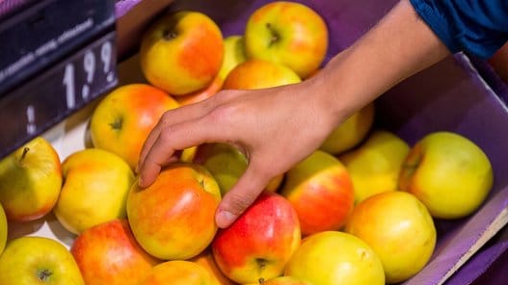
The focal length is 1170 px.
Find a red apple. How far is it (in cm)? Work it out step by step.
Position in the image: (174, 212)
Opposite edges: (147, 251), (204, 168)
Span in the image = sqrt((204 - 147)^2 + (251 - 168)^2) = 101 px
Physical span ≈ 7.5 cm
Distance = focal length * physical span / span in the image = 1170 * 7.5 / 101 = 86.9 cm
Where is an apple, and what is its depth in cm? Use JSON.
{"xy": [39, 284], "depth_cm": 84.1}
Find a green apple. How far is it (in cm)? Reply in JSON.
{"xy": [340, 274], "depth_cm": 87.5}
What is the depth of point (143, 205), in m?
0.866
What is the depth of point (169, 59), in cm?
96.4
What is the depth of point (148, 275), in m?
0.874
